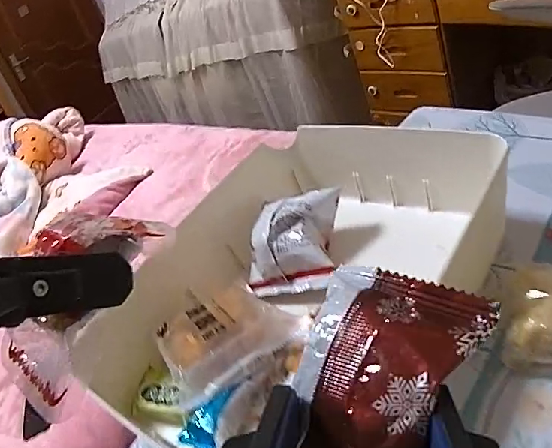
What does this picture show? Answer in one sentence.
A white plastic bin holding several wrapped packets sits in a bedroom next to a pink bed, with dark gripper parts and a dark red snowflake-patterned packet in the foreground.
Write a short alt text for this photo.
Gripper above a bin of packaged snacks
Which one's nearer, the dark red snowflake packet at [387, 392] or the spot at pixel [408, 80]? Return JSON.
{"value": "dark red snowflake packet at [387, 392]"}
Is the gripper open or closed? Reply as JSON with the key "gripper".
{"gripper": "open"}
